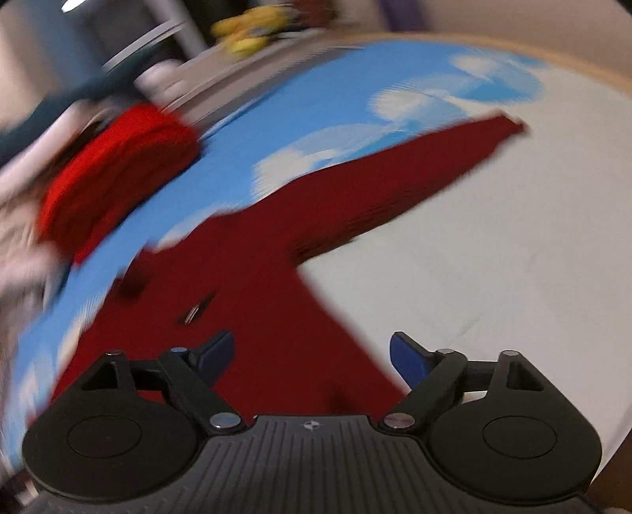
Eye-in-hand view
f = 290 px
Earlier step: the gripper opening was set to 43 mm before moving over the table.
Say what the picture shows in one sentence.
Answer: A robot gripper is held over a dark red sweater laid out on a white and blue surface, beside a pile of folded fabric.
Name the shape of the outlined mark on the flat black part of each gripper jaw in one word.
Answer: Round
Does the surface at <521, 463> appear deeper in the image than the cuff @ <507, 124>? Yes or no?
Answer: No.
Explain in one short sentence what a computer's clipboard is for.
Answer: It temporarily holds copied or cut data so that it can be pasted elsewhere.
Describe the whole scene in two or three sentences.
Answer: A dark red sweater lies spread out on a white and blue surface, with one sleeve stretched out towards the far side. A pile of folded fabric, including a bright red piece, sits on the left, and something yellow is blurred in the background. The two black jaws of a gripper, with dark blue pads, reach in from the bottom of the view.
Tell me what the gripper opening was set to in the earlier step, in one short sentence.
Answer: The gripper opening was set to 43 mm.
